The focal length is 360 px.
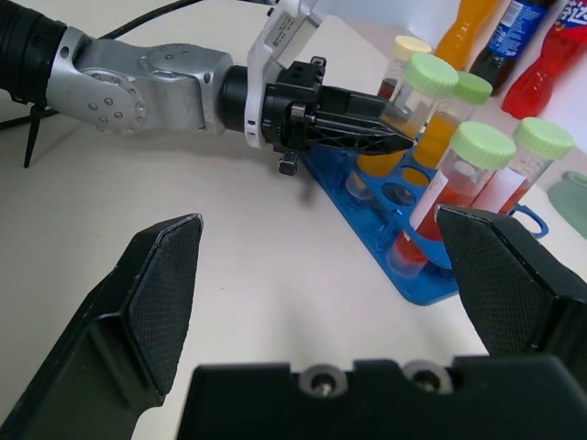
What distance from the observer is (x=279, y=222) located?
0.28 m

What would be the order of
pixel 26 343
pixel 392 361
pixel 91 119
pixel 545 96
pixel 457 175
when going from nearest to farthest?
pixel 392 361 → pixel 26 343 → pixel 457 175 → pixel 91 119 → pixel 545 96

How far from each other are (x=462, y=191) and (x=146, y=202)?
0.691 feet

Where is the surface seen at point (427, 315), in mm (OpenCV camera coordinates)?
(93, 67, 252)

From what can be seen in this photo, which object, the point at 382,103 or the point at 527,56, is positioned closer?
the point at 382,103

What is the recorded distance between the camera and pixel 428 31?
0.77 m

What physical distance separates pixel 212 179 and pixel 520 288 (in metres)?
0.26

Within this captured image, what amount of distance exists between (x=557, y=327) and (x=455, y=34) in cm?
73.5

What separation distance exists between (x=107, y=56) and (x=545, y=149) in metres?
0.29

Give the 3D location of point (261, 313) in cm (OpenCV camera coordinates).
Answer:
(-1.8, 5.7, 22.0)

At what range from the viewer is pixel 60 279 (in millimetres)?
205

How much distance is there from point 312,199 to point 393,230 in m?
0.08

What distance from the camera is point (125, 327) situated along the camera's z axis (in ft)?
0.20

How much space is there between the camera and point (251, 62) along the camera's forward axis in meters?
0.23

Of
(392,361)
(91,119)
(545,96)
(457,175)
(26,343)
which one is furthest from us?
(545,96)

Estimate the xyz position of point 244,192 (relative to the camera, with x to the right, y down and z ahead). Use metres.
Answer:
(-0.039, -0.021, 0.296)

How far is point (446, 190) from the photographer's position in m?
0.22

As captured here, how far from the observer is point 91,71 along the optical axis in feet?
0.77

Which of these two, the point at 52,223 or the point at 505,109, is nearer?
the point at 52,223

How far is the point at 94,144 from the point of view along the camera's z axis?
0.29 m

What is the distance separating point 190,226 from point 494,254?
0.07 m

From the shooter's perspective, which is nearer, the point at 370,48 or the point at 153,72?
the point at 153,72

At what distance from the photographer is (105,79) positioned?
237 mm
